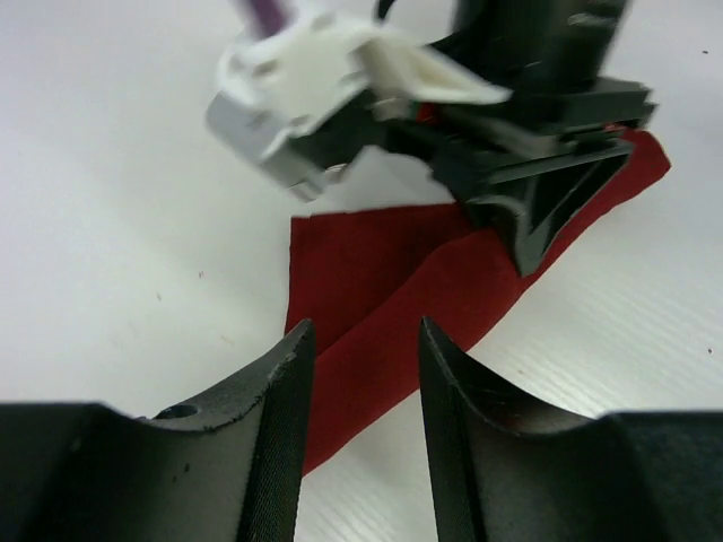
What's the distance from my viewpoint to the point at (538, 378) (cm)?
About 23.3 centimetres.

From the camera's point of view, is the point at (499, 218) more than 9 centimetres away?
Yep.

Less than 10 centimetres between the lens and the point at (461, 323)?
Nope.

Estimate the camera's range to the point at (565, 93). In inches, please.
About 5.1 inches.

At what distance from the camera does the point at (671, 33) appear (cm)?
About 29.8 centimetres.

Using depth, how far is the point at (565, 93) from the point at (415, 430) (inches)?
About 6.8 inches.

